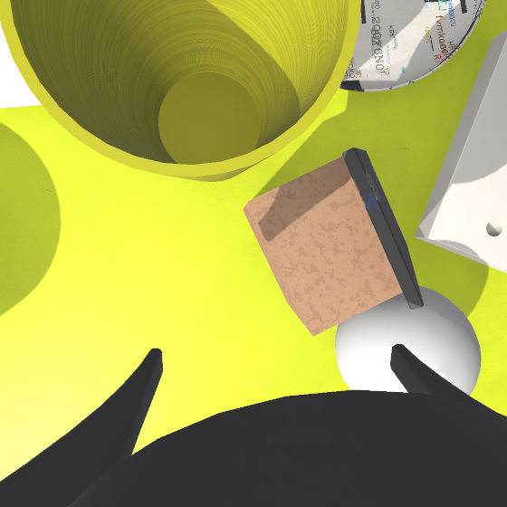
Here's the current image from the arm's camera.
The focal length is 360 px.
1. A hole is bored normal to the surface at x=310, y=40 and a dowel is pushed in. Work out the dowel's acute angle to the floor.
7°
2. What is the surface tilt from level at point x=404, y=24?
0°
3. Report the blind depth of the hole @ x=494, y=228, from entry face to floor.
1.0 cm
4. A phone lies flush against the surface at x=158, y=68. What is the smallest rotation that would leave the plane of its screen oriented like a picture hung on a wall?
7°
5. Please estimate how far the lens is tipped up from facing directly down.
6°
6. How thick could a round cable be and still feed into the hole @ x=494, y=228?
1.0 cm
